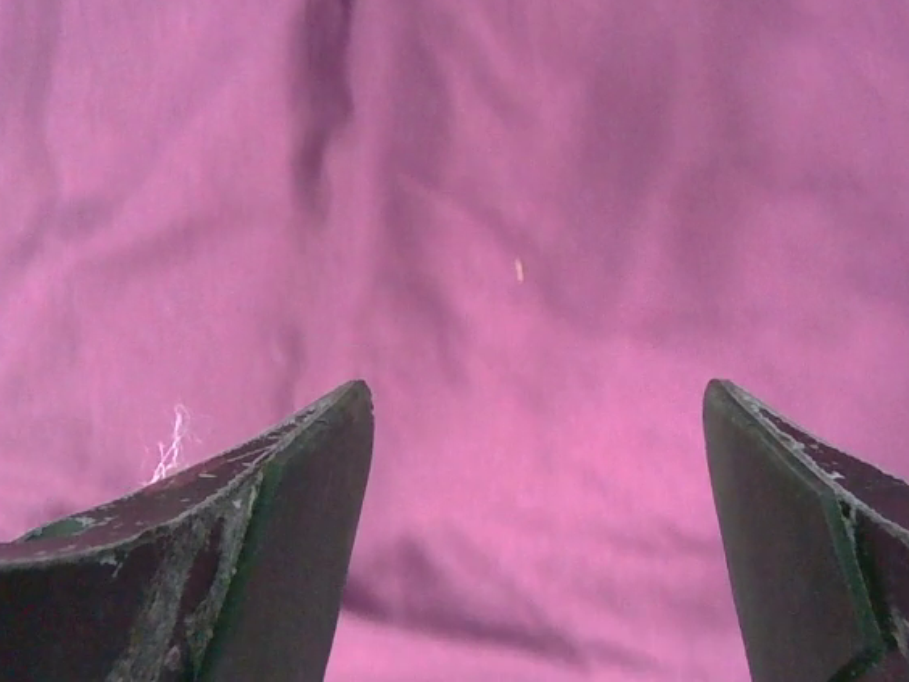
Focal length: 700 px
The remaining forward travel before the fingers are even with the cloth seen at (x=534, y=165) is 4 inches.
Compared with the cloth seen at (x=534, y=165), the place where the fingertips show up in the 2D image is lower.
